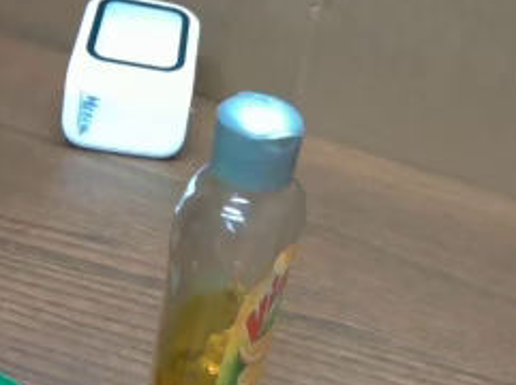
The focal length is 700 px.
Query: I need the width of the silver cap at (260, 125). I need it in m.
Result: around 0.028 m
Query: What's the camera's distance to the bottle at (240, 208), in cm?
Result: around 23.9 cm
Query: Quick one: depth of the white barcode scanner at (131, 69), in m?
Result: around 0.510 m
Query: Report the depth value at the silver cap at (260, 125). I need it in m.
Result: around 0.234 m
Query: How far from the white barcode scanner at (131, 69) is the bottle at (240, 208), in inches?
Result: around 12.2 in
